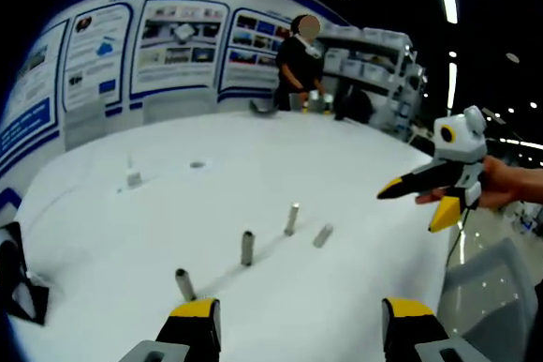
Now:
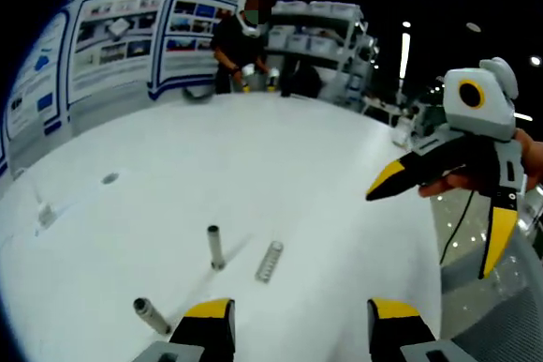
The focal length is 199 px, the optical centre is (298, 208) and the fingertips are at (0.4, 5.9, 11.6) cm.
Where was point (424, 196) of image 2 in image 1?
[418, 203]
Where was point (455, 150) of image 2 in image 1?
[438, 171]
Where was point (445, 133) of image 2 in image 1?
[434, 161]
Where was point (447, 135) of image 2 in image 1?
[435, 162]
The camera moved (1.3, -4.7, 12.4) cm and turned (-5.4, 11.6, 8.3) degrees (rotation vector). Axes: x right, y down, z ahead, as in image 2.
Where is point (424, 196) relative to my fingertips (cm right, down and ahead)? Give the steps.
Same point in image 1: (418, 203)
Lens distortion: too large to triangulate
Estimated depth: about 18.5 cm
Right of the camera: about 13.7 cm
Down from the camera: about -1.3 cm
Offset = (right, down, depth) - fingertips = (13.7, -1.3, 18.5) - (0.4, 5.9, 11.6) = (13.3, -7.2, 6.9) cm
Is that point where the fingertips would close? no
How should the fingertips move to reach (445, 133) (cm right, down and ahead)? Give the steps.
Same point in image 1: (434, 161)
Lens distortion: too large to triangulate
Estimated depth: about 15.4 cm
Right of the camera: about 15.2 cm
Down from the camera: about -7.7 cm
Offset = (right, down, depth) - fingertips = (15.2, -7.7, 15.4) - (0.4, 5.9, 11.6) = (14.8, -13.6, 3.8) cm
Is that point where the fingertips would close? no
